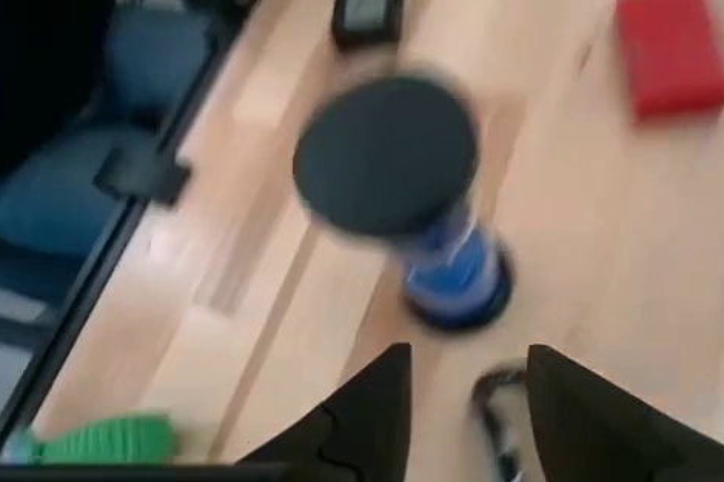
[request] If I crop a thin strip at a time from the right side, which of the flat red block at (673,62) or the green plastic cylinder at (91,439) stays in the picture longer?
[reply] The green plastic cylinder
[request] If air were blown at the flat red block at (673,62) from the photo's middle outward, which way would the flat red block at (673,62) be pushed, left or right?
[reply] Right
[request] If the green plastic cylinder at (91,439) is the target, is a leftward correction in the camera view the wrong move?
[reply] No
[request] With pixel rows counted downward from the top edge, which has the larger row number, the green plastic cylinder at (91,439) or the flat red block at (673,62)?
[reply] The green plastic cylinder
